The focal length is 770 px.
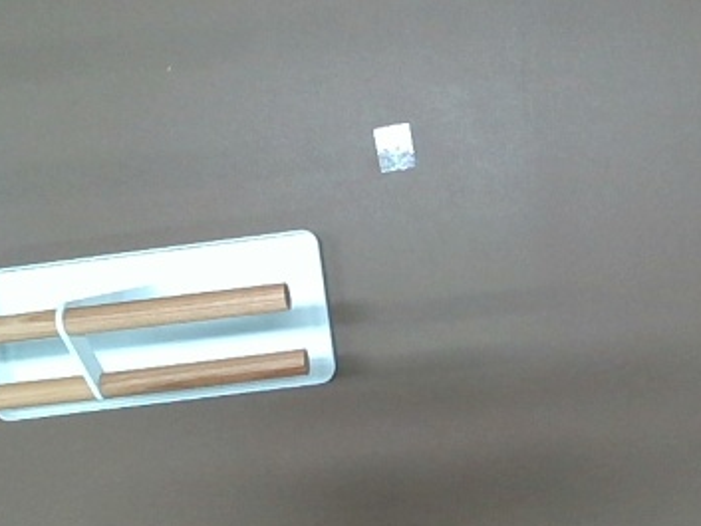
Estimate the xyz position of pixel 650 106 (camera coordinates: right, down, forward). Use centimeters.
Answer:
(20.3, -10.6, 50.7)

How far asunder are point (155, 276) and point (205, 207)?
59 mm

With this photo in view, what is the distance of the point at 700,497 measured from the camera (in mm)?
512

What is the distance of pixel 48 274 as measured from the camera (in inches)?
21.80

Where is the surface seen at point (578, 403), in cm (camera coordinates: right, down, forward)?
(15.9, 9.8, 52.0)

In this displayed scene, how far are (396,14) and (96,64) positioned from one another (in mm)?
208

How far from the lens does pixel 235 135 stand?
1.773 feet

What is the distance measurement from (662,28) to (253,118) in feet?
0.930

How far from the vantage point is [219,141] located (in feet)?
1.777

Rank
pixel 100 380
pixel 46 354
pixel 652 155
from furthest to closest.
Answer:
pixel 46 354
pixel 652 155
pixel 100 380

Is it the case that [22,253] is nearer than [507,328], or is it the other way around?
[507,328]

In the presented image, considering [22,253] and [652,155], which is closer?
[652,155]

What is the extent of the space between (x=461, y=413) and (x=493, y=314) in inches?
2.87

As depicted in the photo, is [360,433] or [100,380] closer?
[100,380]

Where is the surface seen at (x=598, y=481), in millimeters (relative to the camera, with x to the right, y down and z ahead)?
(174, 153, 520)

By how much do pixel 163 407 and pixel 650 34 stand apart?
0.422m

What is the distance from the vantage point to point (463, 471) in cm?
53.0

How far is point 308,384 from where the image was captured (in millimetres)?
537

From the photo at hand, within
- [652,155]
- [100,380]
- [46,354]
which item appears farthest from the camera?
[46,354]

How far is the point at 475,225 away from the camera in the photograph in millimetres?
524

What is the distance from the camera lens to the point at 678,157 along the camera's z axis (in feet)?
1.661

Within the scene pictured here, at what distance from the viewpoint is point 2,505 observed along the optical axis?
56.9cm

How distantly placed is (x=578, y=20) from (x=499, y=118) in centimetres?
8.4
